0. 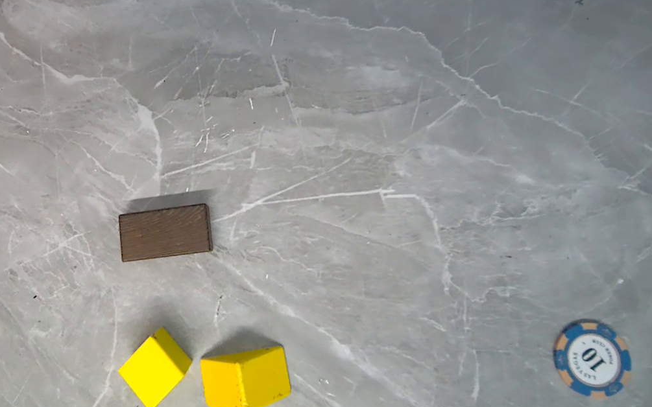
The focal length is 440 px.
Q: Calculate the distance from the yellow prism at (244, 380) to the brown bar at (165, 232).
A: 9.8 cm
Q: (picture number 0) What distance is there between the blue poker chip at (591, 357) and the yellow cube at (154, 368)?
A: 25.8 cm
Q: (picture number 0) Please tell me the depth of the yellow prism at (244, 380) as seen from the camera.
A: 25.7 cm
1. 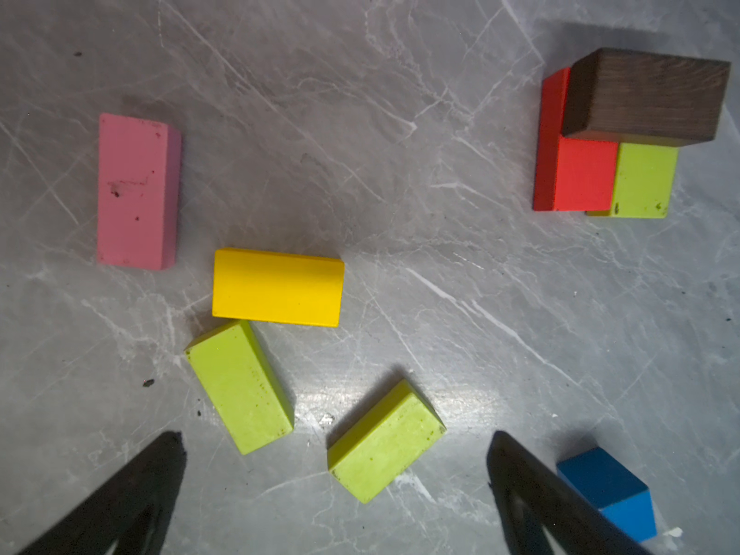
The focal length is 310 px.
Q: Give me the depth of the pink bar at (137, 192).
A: 12.4 cm
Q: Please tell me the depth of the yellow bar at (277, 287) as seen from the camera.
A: 14.3 cm
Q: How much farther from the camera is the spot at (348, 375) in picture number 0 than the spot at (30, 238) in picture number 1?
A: 16.0 cm
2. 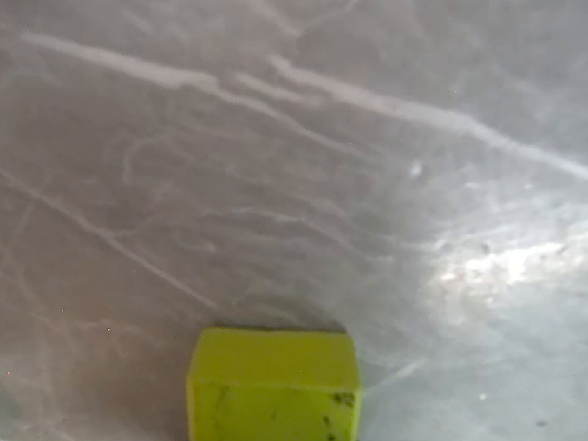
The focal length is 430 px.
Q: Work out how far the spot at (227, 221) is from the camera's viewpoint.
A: 7.8 cm
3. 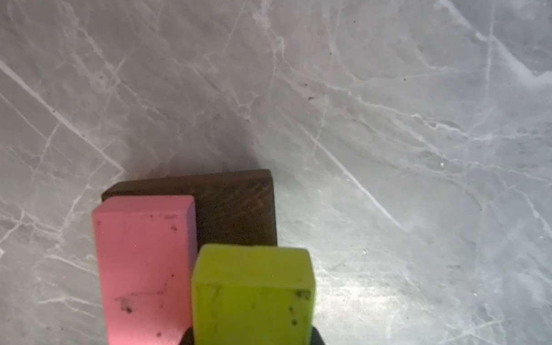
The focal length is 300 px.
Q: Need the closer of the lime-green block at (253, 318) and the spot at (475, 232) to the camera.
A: the lime-green block at (253, 318)
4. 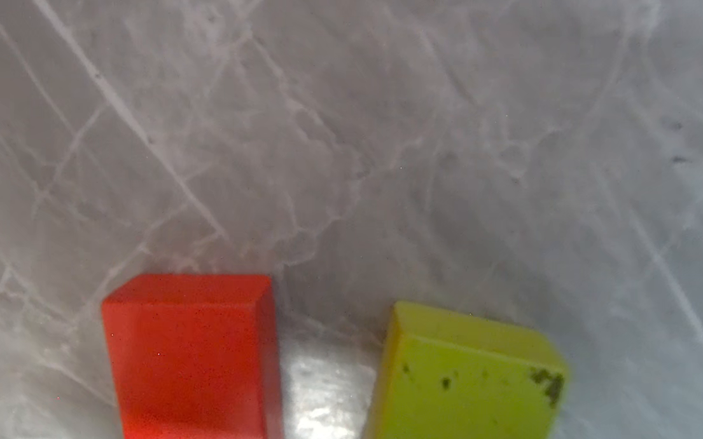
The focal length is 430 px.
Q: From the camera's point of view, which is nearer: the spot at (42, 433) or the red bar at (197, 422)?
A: the red bar at (197, 422)
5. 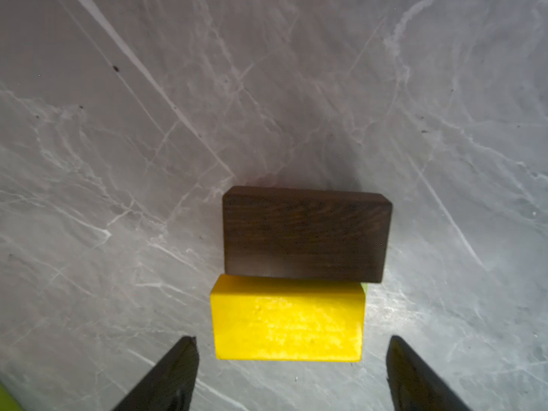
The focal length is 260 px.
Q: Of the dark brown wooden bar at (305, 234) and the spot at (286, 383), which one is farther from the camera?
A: the spot at (286, 383)
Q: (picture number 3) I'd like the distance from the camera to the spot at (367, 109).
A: 13.2 cm
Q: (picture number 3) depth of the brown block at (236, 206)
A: 10.5 cm
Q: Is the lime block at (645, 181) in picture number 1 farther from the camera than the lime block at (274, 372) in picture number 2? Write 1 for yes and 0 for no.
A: 1
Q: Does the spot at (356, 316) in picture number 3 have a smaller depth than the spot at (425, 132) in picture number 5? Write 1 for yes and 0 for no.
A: 0
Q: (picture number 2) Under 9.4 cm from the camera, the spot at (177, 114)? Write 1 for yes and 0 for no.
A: 1
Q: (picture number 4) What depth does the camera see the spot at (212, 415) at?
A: 7.6 cm
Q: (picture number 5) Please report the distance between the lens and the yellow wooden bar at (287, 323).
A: 10.1 cm
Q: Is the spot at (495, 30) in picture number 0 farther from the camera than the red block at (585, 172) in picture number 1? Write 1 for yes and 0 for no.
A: 1
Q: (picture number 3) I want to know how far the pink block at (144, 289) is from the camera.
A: 9.3 cm
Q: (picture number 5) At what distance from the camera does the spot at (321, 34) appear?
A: 10.1 cm
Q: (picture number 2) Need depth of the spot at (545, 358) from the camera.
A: 8.6 cm
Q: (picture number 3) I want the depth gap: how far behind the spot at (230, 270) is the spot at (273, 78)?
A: 5.0 cm
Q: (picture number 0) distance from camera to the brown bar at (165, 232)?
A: 27.0 cm
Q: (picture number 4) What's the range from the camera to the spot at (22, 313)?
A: 9.2 cm
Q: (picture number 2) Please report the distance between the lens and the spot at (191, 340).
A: 8.8 cm
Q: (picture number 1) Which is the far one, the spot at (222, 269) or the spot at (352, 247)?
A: the spot at (352, 247)
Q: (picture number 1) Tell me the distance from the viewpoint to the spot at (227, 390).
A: 14.7 cm
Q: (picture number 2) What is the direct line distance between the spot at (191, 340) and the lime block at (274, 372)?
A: 2.2 cm
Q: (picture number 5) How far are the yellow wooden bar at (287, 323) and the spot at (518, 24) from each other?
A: 14.1 cm
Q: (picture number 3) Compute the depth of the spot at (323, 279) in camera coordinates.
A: 14.9 cm
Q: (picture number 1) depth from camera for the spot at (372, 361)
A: 17.4 cm
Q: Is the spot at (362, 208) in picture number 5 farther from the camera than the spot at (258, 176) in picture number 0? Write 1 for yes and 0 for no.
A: 0
